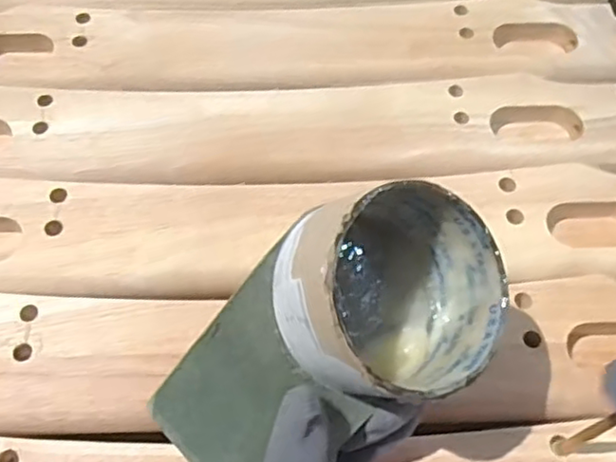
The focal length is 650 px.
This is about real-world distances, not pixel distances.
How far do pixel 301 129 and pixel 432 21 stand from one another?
0.137m

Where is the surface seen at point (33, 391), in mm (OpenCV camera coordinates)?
(-142, 83, 331)

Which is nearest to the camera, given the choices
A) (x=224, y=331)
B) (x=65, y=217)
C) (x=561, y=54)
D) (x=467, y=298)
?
(x=224, y=331)

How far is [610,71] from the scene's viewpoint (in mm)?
454

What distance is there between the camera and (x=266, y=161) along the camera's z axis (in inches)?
16.01

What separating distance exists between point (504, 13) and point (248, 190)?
0.770 ft

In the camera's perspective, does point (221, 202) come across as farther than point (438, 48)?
No

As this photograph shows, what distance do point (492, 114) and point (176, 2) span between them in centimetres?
23.8

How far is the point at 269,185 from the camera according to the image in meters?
0.394

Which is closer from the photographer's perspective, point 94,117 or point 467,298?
point 467,298

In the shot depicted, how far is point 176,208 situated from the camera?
385 mm

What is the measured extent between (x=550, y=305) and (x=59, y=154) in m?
0.306

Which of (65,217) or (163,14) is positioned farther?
(163,14)

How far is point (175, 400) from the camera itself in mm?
241

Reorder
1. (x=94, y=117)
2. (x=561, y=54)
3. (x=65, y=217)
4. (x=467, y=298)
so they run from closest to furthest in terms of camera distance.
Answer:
(x=467, y=298)
(x=65, y=217)
(x=94, y=117)
(x=561, y=54)

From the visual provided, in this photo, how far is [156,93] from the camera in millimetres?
429

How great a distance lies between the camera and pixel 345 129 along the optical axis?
16.53 inches

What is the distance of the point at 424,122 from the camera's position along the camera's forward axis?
1.390 feet

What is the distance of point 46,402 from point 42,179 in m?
0.138

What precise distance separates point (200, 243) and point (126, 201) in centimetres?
5.4

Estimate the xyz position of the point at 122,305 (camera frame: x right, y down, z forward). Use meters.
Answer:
(-0.101, 0.041, 0.353)

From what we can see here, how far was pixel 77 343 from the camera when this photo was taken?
0.343 meters

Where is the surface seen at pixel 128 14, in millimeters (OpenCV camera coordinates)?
(-130, -157, 463)
